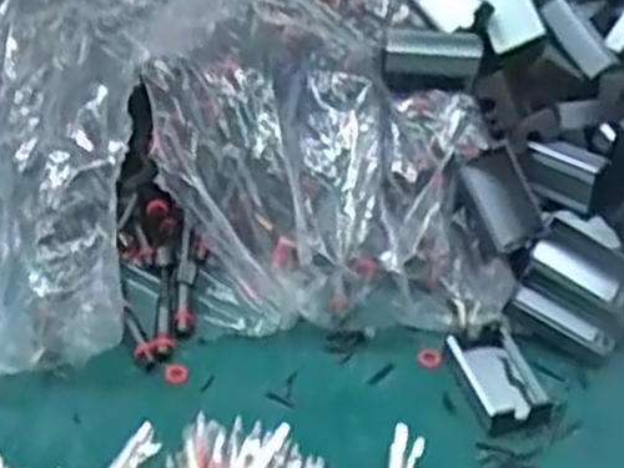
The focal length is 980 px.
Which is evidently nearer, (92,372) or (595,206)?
(92,372)

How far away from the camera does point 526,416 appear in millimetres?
455

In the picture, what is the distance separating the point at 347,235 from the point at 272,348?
0.224 feet

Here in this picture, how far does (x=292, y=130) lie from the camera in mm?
474

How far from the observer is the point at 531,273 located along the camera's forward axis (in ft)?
1.682

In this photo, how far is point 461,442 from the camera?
1.492ft

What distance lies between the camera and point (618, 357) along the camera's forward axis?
0.489m

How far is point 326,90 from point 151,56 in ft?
0.302

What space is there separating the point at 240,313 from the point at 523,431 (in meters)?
0.144

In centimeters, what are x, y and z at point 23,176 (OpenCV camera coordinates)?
(-14.6, -2.9, 48.3)

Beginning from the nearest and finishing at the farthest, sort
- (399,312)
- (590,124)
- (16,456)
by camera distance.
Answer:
(16,456), (399,312), (590,124)

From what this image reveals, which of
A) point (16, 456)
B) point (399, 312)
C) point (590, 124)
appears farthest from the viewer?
point (590, 124)

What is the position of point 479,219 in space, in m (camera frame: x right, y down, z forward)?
(0.084, -0.008, 0.507)

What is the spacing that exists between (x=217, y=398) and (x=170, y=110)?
0.139m

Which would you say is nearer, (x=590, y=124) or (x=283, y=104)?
(x=283, y=104)

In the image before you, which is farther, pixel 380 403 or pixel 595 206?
pixel 595 206

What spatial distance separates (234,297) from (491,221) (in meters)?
0.135

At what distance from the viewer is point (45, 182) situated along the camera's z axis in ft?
1.519

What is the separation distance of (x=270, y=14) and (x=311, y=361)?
17.8 centimetres

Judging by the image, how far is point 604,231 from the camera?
20.83 inches

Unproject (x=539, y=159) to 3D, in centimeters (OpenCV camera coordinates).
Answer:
(12.0, -4.0, 53.6)

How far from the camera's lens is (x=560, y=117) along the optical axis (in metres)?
0.556

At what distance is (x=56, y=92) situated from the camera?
1.637ft
